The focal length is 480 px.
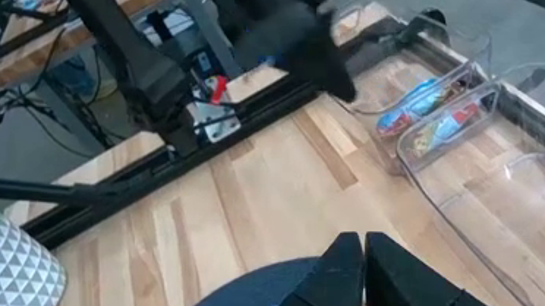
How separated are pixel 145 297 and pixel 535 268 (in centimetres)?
42.8

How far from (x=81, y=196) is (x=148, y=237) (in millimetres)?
123

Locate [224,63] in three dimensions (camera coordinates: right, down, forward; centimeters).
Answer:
(-16.9, -32.8, 180.9)

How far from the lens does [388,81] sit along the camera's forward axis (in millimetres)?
683

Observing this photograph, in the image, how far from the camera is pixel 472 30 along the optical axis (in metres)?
2.15

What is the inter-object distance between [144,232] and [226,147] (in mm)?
169

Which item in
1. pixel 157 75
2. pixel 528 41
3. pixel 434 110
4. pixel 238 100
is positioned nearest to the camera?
pixel 434 110

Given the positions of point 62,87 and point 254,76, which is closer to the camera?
point 254,76

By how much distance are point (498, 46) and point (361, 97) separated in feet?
5.24

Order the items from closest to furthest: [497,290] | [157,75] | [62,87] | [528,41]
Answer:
1. [497,290]
2. [157,75]
3. [62,87]
4. [528,41]

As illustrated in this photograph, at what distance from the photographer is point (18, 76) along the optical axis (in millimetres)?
1591

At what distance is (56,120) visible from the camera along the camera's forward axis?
69.65 inches

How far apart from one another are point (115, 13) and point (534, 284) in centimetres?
54.2

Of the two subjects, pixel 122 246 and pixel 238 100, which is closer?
pixel 122 246

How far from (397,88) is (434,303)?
2.045 ft

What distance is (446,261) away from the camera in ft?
1.43

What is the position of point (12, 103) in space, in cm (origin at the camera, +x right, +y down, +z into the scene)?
(-88.2, -16.8, 173.9)

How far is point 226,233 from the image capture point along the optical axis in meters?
0.60

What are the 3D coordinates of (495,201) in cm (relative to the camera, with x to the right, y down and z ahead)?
(22.6, 4.9, 45.8)

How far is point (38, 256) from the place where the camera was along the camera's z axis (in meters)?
0.63

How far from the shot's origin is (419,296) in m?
0.07

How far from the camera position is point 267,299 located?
19.36 inches

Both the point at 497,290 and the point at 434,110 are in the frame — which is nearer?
the point at 497,290
